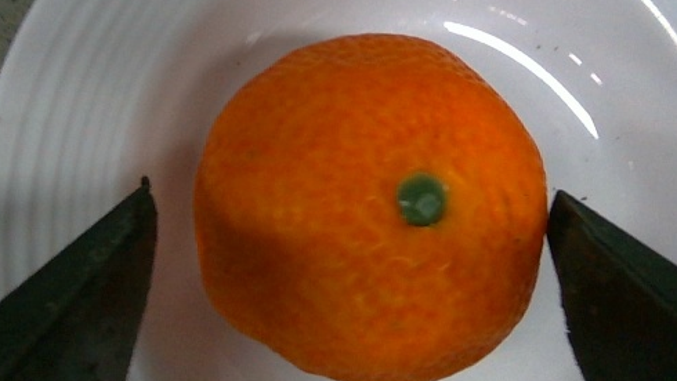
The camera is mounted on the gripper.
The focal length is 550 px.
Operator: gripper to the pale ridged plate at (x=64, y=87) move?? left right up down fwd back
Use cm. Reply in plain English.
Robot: Reaching the pale ridged plate at (x=64, y=87) means the fingers travel 6.0 cm to the left, 1.2 cm up and 2.6 cm forward.
